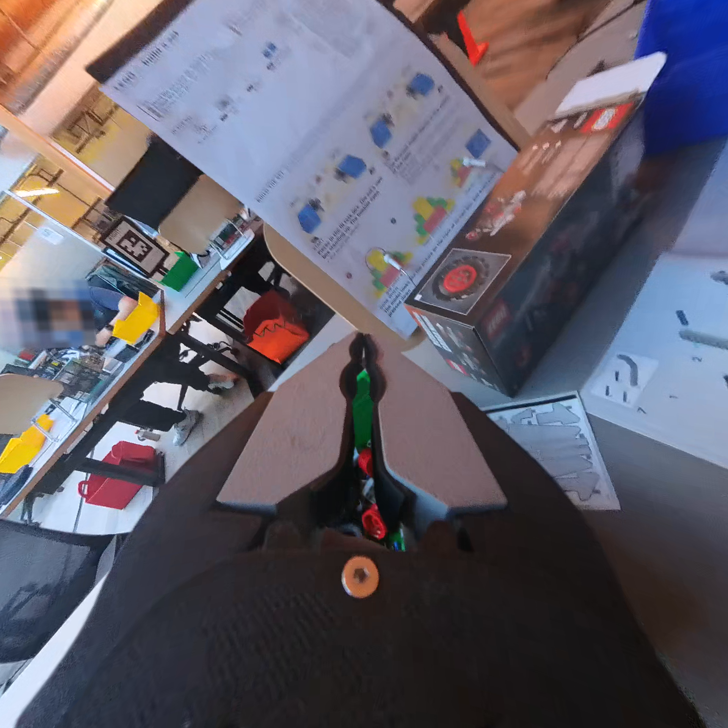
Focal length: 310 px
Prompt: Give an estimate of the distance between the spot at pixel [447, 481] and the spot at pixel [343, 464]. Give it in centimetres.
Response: 2.4

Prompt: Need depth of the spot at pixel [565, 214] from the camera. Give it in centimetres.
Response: 26.5

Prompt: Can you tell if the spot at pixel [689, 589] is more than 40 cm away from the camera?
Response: No.

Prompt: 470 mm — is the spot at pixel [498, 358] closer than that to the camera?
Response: Yes.

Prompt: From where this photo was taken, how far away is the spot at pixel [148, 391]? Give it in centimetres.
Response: 303.0

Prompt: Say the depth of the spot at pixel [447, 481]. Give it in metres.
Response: 0.069

